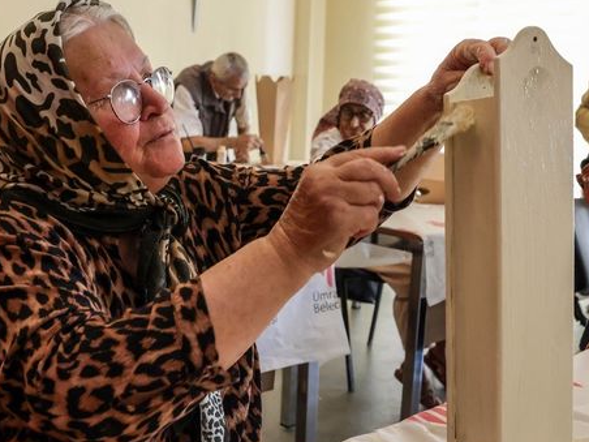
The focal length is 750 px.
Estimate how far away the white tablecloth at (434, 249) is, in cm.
243.4
